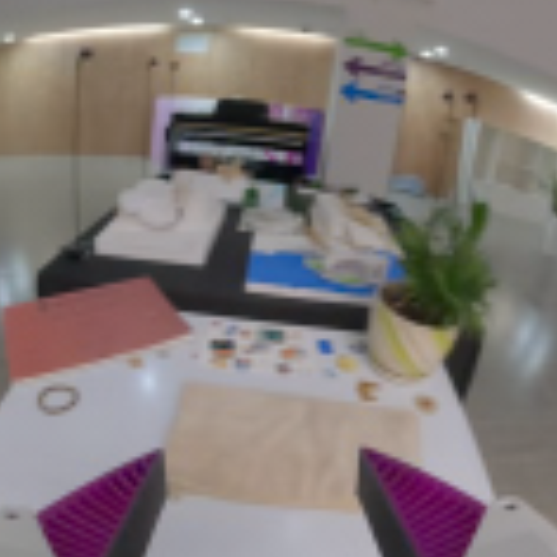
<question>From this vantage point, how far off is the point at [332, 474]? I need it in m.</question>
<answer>0.54</answer>
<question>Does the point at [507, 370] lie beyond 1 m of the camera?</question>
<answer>yes</answer>
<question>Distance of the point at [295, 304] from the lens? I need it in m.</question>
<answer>1.02</answer>
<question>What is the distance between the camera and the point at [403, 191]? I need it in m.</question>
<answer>5.75</answer>
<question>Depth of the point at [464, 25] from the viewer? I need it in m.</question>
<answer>3.05</answer>
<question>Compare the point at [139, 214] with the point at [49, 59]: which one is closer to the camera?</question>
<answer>point at [139, 214]</answer>
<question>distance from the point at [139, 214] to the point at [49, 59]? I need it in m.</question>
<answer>5.84</answer>
